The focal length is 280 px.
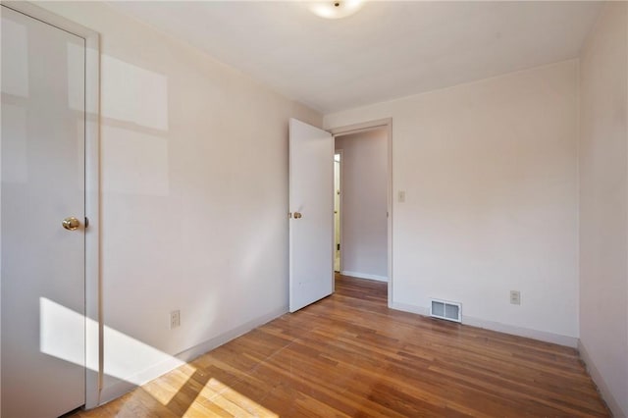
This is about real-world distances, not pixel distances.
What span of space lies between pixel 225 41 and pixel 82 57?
851 mm

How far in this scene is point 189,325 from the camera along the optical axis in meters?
2.01

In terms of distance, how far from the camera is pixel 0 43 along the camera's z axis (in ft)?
4.06

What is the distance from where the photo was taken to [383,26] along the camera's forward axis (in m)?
1.79

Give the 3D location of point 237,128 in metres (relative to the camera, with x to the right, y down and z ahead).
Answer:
(-0.65, -0.69, 2.39)

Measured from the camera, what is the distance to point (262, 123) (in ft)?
8.66

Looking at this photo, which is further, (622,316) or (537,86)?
(537,86)

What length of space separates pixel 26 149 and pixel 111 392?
1.38m

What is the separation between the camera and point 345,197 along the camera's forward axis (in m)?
4.62

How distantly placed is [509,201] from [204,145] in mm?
2574

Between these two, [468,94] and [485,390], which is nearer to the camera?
[485,390]

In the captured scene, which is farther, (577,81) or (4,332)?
(577,81)

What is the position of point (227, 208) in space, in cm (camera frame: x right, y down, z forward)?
(-71, 0, 230)

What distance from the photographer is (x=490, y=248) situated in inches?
98.6

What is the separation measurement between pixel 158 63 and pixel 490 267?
3.07 metres

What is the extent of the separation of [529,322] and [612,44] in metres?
2.02

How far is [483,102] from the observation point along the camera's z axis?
254cm

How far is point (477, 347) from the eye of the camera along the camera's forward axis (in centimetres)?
217

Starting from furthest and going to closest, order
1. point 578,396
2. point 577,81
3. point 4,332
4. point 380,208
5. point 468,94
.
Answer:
1. point 380,208
2. point 468,94
3. point 577,81
4. point 578,396
5. point 4,332

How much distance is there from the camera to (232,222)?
234 centimetres

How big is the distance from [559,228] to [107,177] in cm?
321

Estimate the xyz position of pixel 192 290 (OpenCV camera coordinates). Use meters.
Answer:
(-0.88, 0.60, 2.03)

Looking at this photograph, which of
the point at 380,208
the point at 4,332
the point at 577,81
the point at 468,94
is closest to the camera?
the point at 4,332
